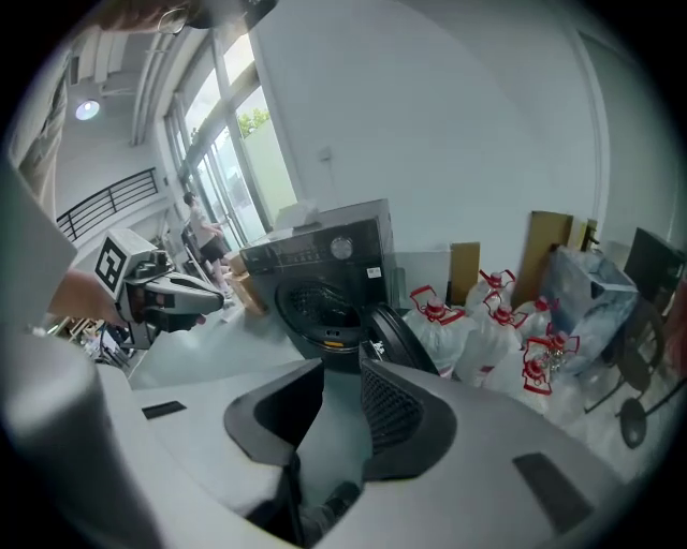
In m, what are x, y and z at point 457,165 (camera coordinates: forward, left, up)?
(0.731, -0.684, 0.657)

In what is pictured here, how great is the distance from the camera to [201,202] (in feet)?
8.62

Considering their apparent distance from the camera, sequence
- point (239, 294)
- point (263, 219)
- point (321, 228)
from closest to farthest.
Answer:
point (321, 228) → point (239, 294) → point (263, 219)

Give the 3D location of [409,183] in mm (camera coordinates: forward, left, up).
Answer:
(916, -431, 594)

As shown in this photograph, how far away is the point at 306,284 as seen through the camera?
1.885 ft

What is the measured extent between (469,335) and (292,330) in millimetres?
875

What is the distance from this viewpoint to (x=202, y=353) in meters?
1.33

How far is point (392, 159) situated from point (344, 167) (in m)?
0.34

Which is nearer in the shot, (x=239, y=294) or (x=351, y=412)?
(x=351, y=412)

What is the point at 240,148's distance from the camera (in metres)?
1.58

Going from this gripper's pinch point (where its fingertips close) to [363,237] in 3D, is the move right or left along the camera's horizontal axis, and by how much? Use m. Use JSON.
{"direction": "right", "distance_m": 0.062}

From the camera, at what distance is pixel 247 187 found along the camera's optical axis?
73.68 inches

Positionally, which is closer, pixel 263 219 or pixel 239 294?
pixel 239 294

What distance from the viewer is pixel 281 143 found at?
3.528ft

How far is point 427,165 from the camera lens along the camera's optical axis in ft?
2.66

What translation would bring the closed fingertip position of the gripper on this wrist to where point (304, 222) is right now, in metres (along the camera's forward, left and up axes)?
(0.421, 0.122, 0.235)

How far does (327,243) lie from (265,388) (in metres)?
0.41

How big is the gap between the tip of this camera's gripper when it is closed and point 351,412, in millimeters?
912

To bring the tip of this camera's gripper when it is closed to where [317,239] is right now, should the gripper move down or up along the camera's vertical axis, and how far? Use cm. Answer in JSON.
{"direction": "up", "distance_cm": 15.7}

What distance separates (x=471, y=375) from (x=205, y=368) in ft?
6.77

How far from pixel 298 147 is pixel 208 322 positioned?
7.734 feet

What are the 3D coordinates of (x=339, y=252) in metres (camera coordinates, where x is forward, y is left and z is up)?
(0.438, 0.007, 0.065)

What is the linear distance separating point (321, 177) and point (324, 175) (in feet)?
0.11

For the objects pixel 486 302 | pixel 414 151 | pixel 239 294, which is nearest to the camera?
pixel 486 302

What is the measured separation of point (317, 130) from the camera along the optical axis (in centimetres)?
93.4

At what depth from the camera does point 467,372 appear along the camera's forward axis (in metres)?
0.64

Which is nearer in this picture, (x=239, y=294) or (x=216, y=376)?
(x=216, y=376)
